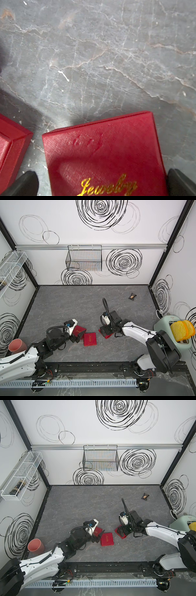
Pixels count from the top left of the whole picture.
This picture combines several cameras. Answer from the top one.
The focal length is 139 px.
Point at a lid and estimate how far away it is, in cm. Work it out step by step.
Position in the image: (101, 150)
Edge pixels: (51, 188), (164, 165)
Size in the image = √((164 - 51)² + (188 - 165)²) = 115 px
Actual size ≈ 8.0 cm
Depth = focal length × actual size / size in the image = 139 × 8.0 / 115 = 9.7 cm
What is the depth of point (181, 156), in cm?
12.1
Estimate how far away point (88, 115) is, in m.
0.138
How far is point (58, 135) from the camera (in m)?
0.102
